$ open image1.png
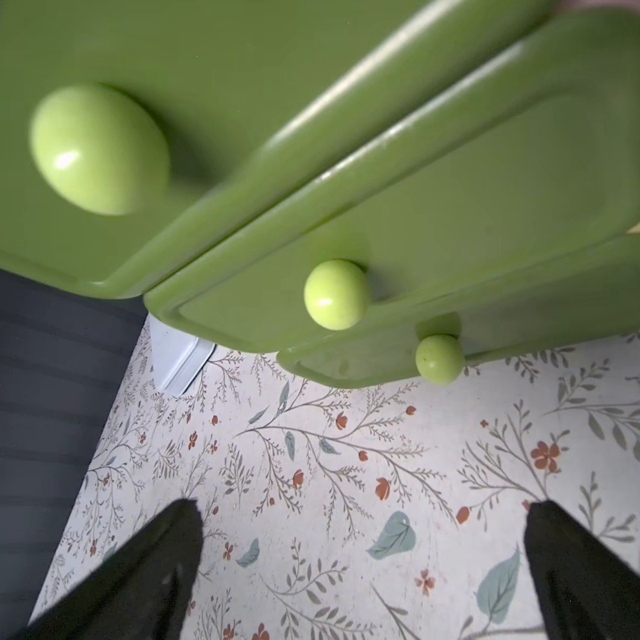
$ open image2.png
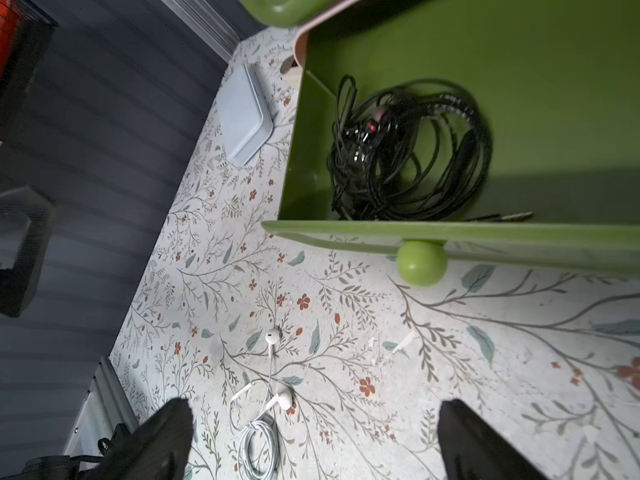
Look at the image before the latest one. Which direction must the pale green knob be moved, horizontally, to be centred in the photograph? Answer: right
